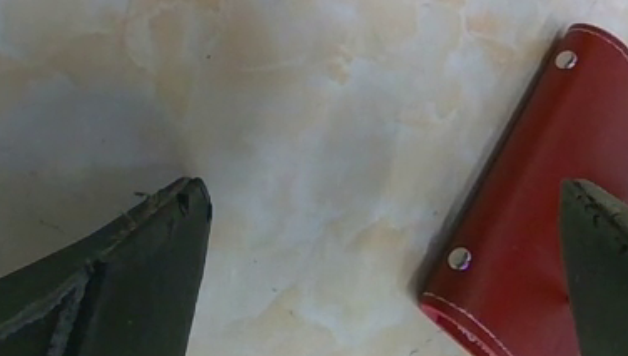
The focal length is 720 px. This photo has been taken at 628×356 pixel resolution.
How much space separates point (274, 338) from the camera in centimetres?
18.0

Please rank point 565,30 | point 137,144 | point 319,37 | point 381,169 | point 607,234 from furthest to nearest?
point 565,30
point 381,169
point 319,37
point 137,144
point 607,234

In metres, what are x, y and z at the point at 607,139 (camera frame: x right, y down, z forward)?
(0.098, -0.013, 0.232)

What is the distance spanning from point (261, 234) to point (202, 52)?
0.04 m

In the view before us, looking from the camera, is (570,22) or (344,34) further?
(570,22)

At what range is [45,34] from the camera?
0.14 meters

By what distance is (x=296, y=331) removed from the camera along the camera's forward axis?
184mm

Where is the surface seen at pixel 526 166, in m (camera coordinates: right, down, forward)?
(0.064, -0.004, 0.212)

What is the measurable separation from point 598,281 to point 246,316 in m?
0.09

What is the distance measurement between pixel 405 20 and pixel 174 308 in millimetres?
99

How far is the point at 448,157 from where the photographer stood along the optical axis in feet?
0.68

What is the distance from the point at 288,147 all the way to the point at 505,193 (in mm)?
73

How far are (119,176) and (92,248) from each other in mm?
43

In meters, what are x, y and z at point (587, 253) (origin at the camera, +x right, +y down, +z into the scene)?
(0.048, 0.013, 0.125)

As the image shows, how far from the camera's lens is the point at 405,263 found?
0.20 metres

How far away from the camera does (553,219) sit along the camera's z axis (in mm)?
219

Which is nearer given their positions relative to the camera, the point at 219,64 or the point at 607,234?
the point at 607,234

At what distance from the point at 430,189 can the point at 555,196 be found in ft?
0.14

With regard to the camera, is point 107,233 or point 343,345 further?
point 343,345

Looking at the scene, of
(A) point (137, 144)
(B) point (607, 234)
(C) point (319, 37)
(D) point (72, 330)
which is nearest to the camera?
(D) point (72, 330)

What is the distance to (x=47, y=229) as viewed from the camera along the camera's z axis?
142mm

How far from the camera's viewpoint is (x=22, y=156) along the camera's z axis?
137 mm

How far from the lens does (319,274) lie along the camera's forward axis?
186 mm
